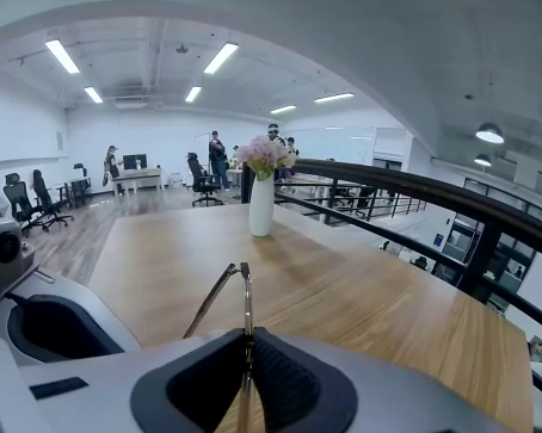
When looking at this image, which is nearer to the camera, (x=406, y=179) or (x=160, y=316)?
(x=160, y=316)

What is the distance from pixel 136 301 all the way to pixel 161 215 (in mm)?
518

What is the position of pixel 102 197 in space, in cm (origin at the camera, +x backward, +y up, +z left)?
(-380.3, 68.3, 462.6)

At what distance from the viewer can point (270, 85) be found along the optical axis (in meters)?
4.34

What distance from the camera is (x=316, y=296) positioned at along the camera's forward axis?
317 millimetres

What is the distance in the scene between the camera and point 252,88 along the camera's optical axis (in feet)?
14.76

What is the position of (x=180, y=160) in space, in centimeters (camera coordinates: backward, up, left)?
(-505.8, 177.6, 269.8)

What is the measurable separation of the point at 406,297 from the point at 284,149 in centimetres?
45.5

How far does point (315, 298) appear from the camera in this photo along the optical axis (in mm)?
309

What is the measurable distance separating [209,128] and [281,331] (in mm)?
6106

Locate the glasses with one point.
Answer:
[247, 310]

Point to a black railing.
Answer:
[488, 220]

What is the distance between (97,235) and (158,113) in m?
4.29

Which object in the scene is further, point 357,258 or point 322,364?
point 357,258

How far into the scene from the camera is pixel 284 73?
3.81 m

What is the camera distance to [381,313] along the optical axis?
280mm

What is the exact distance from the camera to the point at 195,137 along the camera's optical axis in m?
5.11

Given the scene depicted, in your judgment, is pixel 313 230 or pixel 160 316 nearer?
pixel 160 316

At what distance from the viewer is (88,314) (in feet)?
0.22
